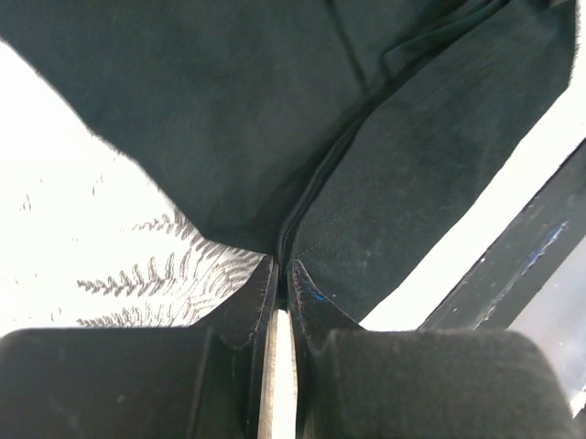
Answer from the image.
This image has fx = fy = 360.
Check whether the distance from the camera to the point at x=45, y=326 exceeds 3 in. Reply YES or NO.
YES.
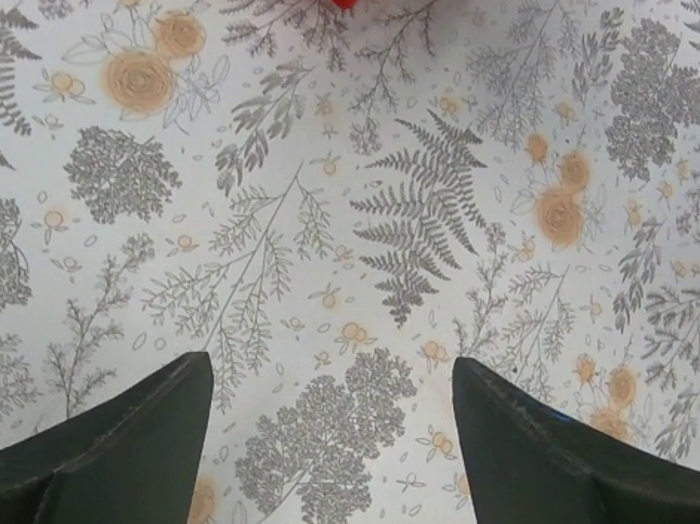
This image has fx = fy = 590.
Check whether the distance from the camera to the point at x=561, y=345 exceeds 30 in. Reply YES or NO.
NO.
